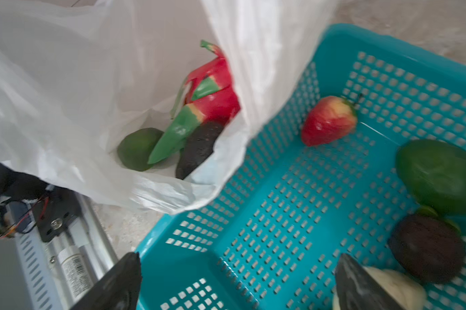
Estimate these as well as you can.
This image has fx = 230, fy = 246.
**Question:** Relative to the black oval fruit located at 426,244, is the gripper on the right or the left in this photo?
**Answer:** Left.

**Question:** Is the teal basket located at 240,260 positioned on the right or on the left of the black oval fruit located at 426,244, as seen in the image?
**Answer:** Left.

